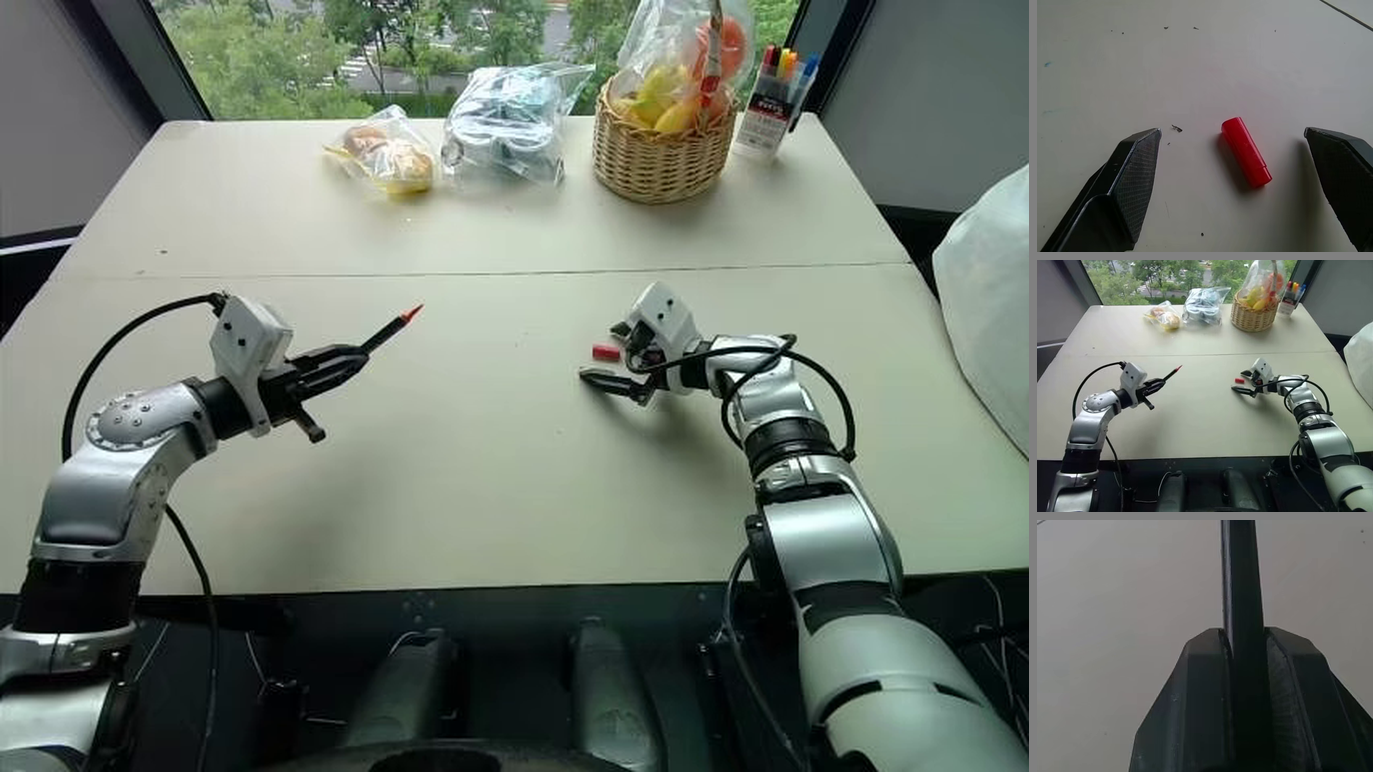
Input: Give the depth of the marker at <1239, 568> relative to the camera. Roughly is fine.
Output: About 98 mm.
Input: Estimate the distance from the camera to pixel <1218, 708>. Roughly is fine.
Output: About 67 mm.
Input: From where this photo was taken, how far away is pixel <1261, 617>? Roughly is fine.
Output: About 92 mm.
